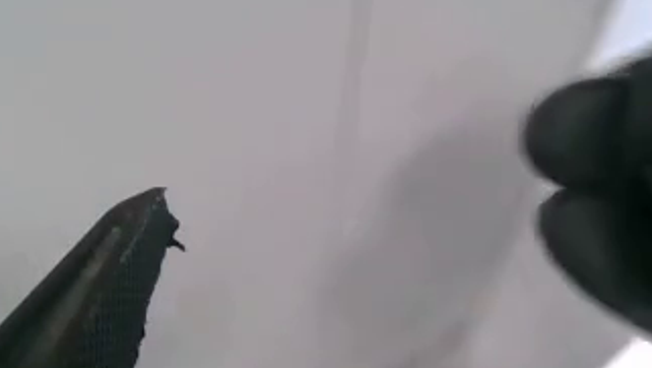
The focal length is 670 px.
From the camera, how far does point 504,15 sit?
41.3 cm

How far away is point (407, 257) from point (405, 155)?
3.99 inches

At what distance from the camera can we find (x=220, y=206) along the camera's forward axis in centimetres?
32.6

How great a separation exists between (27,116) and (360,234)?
23.1 cm

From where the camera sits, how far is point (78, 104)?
25.1 centimetres

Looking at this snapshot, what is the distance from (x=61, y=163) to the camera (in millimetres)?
258

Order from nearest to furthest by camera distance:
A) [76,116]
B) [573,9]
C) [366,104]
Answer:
[76,116] → [366,104] → [573,9]

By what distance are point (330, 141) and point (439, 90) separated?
0.09 metres

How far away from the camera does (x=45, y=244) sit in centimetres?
27.1

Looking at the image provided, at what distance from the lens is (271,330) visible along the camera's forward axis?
1.347 ft

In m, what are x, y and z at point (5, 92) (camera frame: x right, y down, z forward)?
(-0.106, -0.030, 0.231)

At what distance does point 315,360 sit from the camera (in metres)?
0.47

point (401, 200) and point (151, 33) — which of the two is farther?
point (401, 200)

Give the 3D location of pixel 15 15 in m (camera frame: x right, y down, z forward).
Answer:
(-0.098, -0.053, 0.222)

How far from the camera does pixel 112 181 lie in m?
0.28

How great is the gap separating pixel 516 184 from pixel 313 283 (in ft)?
0.77

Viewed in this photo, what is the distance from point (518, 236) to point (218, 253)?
1.254 feet

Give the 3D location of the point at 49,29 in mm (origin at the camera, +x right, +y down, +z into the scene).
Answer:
(-91, -50, 231)

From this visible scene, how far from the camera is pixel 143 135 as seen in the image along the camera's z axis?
0.28m

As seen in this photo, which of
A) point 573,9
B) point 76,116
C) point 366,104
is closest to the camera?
point 76,116

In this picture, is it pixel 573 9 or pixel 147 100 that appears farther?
pixel 573 9

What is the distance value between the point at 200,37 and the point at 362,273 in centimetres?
22.9
